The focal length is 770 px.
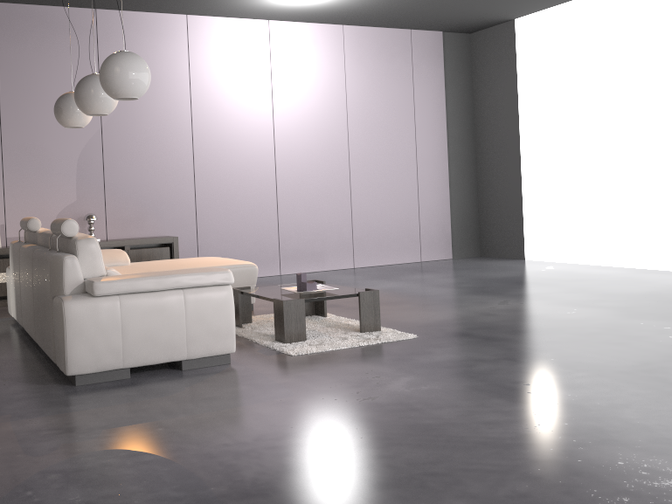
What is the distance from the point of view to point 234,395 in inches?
145

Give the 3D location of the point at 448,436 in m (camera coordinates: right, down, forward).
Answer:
(0.42, 0.69, 2.97)

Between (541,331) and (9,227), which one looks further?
(9,227)

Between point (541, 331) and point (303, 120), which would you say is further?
point (303, 120)

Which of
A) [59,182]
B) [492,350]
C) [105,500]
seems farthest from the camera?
[59,182]

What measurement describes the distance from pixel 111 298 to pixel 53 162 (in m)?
4.33

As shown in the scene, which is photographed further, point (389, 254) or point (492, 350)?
point (389, 254)

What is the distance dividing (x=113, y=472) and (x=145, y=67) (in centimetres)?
265

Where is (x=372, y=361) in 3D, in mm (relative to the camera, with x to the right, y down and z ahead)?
(200, 597, 4306)

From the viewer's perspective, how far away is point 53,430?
322cm

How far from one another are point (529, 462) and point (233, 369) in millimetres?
1964

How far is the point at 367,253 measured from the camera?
9.68 m

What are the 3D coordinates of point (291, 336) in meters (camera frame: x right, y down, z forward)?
(-0.28, 0.52, 4.84)

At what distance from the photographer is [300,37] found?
9.10 metres

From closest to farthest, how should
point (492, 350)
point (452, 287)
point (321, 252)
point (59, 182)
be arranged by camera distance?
point (492, 350), point (452, 287), point (59, 182), point (321, 252)

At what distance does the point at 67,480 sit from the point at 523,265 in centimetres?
715

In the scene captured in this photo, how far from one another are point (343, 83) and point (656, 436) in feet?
23.4

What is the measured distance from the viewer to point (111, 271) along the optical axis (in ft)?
14.4

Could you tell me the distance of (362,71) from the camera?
31.3ft

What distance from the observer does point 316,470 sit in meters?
2.65

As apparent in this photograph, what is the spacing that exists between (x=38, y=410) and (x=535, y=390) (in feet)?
7.42

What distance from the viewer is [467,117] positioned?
10362mm

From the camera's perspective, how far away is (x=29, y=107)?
25.2 ft
